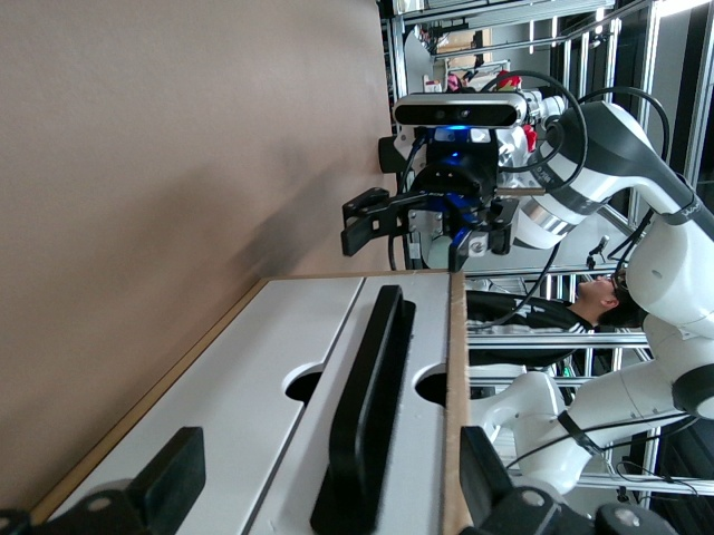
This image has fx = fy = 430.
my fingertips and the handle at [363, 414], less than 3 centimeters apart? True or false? False
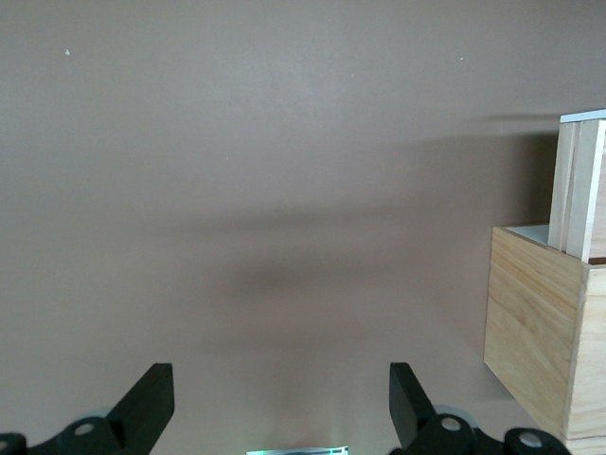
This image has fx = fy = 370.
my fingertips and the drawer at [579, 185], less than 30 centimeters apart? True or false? False
